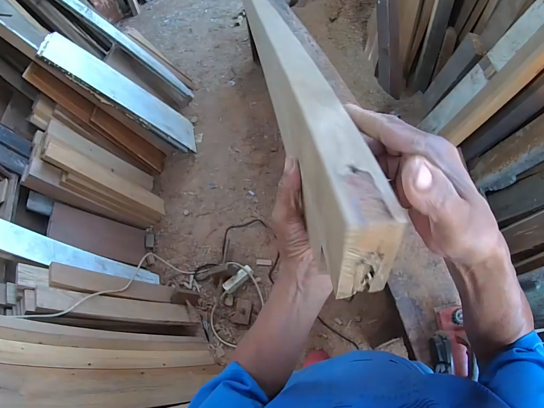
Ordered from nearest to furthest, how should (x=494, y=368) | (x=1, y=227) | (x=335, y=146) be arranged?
1. (x=335, y=146)
2. (x=494, y=368)
3. (x=1, y=227)

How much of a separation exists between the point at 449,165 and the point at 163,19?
3.98m

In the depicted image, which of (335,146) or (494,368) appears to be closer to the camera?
(335,146)

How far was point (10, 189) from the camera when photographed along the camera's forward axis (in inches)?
50.10

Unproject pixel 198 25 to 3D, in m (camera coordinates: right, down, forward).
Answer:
(-0.746, -1.828, 2.960)

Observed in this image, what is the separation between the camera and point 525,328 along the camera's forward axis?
0.27 metres

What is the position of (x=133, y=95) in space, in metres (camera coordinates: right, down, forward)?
(-0.797, -0.634, 1.714)

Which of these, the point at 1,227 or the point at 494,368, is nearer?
the point at 494,368

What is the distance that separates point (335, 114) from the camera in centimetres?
25.1

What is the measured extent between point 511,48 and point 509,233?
0.65 m

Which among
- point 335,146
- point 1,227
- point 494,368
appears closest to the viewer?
point 335,146

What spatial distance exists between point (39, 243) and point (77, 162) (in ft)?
1.60

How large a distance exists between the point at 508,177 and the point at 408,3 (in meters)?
0.99

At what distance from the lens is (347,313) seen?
55.76 inches

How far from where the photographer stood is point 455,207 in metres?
0.17

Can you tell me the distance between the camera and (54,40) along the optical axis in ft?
4.22

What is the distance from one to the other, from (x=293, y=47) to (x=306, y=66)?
0.229 feet

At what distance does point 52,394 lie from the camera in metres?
0.62

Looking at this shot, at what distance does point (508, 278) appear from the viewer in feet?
0.78

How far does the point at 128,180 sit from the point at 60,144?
1.527ft

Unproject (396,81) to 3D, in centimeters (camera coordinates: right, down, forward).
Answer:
(64.5, -64.5, 155.5)

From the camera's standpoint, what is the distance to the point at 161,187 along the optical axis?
1.98 metres
